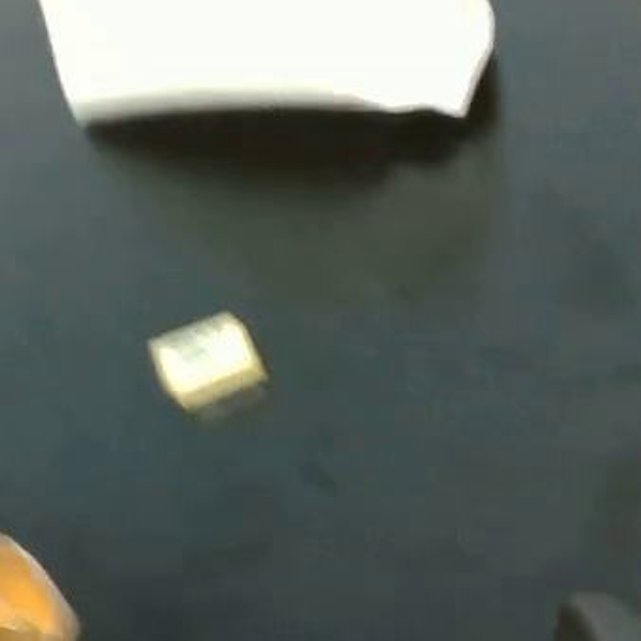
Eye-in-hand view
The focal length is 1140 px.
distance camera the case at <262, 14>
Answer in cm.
Maybe 52.9 cm.
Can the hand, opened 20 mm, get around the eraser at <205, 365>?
No.
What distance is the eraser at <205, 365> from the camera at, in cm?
Depth: 43.6 cm.
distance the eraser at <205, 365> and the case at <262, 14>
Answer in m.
Just about 0.189 m.
